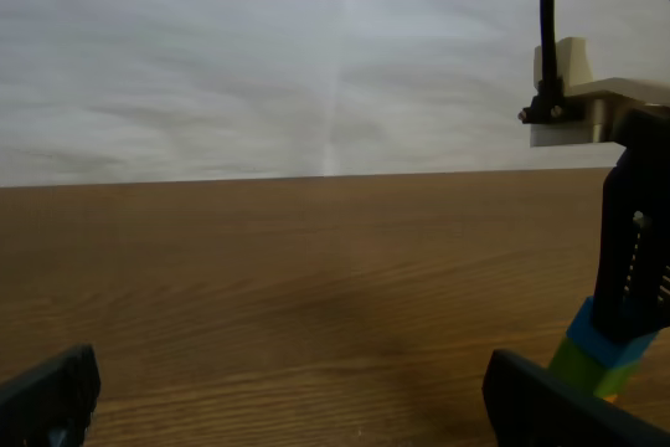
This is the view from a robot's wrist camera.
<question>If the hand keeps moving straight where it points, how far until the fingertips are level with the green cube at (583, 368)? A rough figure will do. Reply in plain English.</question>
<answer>I'd say 10 cm.</answer>
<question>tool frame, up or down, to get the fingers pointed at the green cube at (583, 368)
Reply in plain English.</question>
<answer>The gripper should go down.</answer>
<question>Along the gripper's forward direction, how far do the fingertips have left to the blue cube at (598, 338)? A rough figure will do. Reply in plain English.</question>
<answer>Around 10 cm to go.</answer>
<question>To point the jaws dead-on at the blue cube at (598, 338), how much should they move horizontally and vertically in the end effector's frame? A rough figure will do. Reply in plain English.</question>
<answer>It's 16 cm to the right and 8 cm down.</answer>
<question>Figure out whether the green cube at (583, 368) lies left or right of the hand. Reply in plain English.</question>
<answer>Right for the green cube at (583, 368).</answer>
